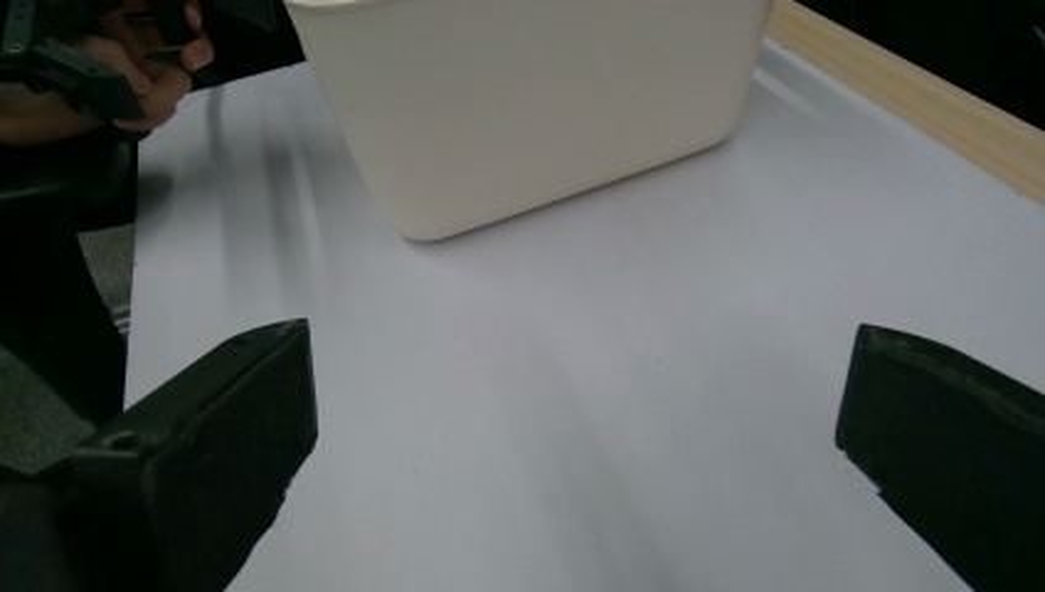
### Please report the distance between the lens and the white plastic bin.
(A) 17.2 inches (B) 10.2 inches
(B)

